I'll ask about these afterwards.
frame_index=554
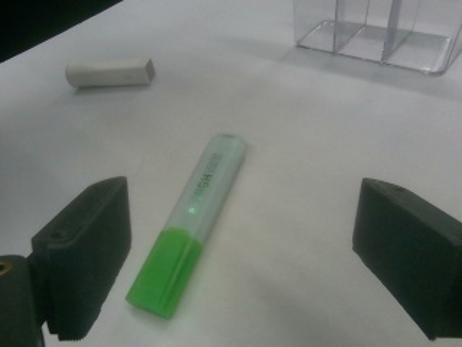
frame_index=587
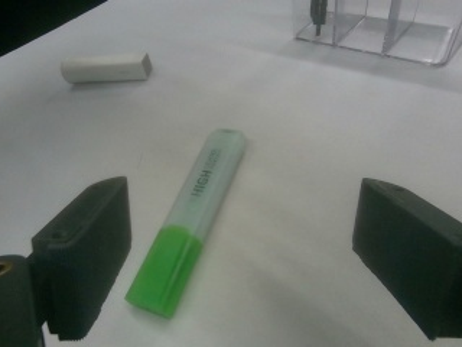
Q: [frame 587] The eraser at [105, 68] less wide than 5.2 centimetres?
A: yes
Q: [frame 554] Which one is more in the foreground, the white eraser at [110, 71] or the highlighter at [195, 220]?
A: the highlighter
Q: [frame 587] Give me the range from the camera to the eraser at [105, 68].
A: 30.0 centimetres
